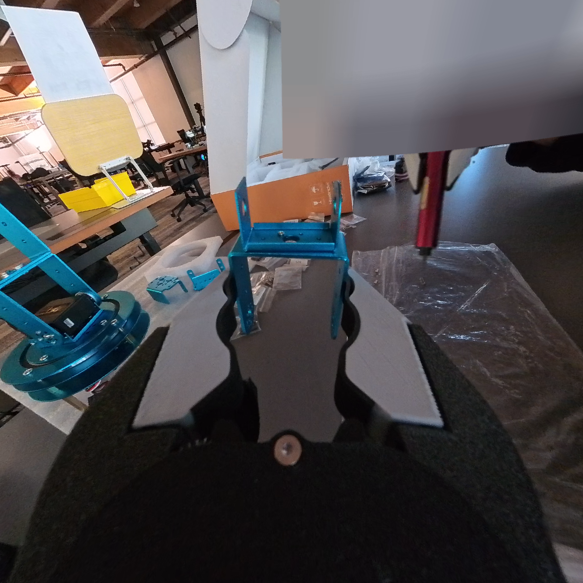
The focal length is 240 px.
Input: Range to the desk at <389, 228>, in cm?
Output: I'd say 40.0cm.
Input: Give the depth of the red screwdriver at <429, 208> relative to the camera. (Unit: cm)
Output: Somewhere near 23.1cm.
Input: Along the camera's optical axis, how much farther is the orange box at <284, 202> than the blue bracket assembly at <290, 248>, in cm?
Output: It's 37.6cm farther away.
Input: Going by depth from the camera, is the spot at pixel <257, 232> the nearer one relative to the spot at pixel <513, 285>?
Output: yes
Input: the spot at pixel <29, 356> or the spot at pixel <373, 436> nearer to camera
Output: The spot at pixel <373, 436> is in front.
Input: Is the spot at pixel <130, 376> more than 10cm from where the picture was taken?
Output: no
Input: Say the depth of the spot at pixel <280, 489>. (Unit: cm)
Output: About 4.6cm.
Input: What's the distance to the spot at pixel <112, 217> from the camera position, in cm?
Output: That's 100.5cm.
